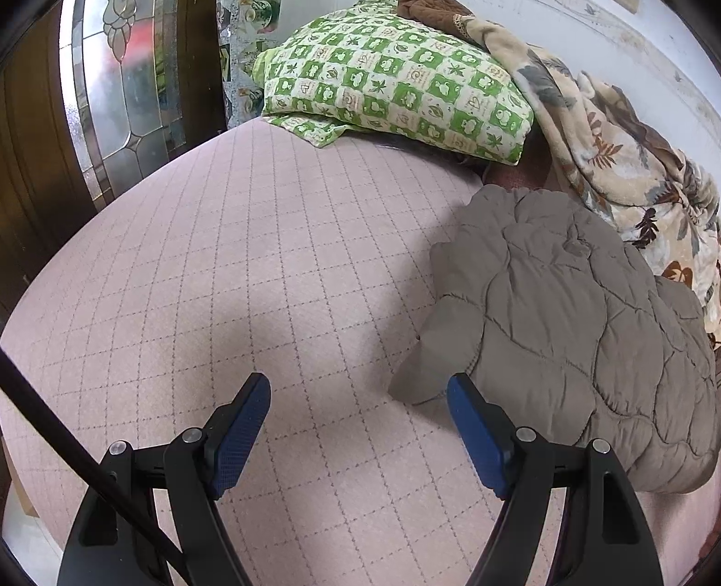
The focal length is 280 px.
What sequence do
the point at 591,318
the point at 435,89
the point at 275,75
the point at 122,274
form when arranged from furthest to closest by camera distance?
the point at 275,75, the point at 435,89, the point at 122,274, the point at 591,318

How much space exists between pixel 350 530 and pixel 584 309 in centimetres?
22.8

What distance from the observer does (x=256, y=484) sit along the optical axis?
144 millimetres

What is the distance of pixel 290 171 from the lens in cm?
38.6

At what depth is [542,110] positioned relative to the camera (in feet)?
0.980

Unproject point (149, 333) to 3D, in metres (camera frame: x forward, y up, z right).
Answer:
(0.197, -0.034, -0.185)

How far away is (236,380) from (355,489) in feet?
0.377

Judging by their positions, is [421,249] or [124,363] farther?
[421,249]

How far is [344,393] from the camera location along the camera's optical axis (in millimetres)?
199

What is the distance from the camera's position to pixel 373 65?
13.44 inches

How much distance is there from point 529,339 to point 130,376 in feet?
0.979

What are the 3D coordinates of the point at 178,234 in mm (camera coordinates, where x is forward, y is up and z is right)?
(280, 70, -213)

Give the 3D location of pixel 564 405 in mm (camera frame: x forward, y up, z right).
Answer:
(130, -67, 124)

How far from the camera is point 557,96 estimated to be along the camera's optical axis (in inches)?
10.86

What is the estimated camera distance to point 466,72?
0.971 feet

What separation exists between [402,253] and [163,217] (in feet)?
1.007

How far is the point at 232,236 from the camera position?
288 mm

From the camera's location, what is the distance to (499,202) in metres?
0.288

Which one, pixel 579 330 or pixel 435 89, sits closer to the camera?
pixel 579 330

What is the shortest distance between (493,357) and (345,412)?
0.352 feet

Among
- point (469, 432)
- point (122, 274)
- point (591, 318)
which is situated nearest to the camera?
point (469, 432)

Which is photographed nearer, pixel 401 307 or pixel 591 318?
pixel 591 318

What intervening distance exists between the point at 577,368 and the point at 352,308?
0.614 feet
